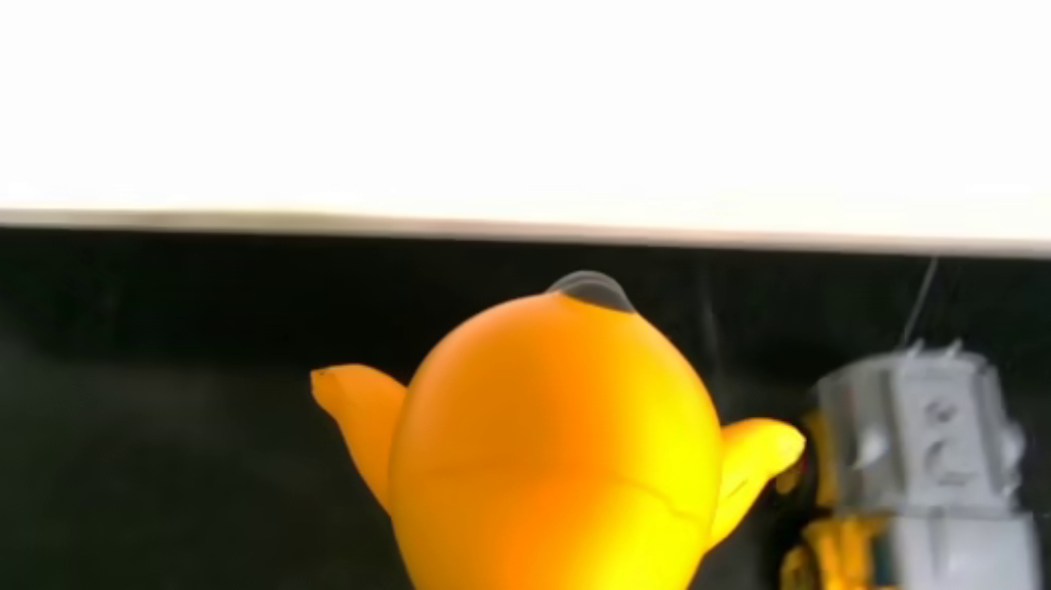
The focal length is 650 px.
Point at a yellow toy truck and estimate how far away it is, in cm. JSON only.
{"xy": [909, 562], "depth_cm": 19.1}
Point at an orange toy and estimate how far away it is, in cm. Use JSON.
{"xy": [588, 530], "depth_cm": 6.8}
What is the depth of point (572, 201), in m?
0.204
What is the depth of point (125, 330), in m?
0.302
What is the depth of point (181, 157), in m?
0.216
